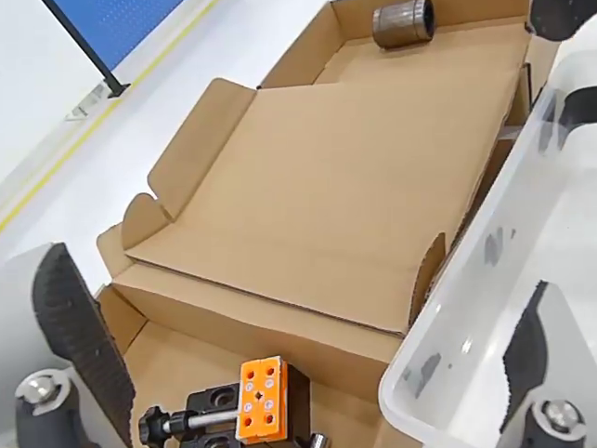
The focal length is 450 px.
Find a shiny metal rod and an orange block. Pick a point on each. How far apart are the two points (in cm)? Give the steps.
Shiny metal rod: at (318, 447), depth ≈ 30.6 cm
Orange block: at (265, 379), depth ≈ 31.4 cm
Gap in the image plane ≈ 5.8 cm
Depth gap = 31.4 - 30.6 = 0.8 cm
Distance = √(gap in the image plane² + depth gap²) = √(5.8² + 0.8²) = 5.9 cm
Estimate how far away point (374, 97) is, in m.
0.450
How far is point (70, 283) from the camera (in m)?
0.105
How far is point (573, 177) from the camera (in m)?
0.365
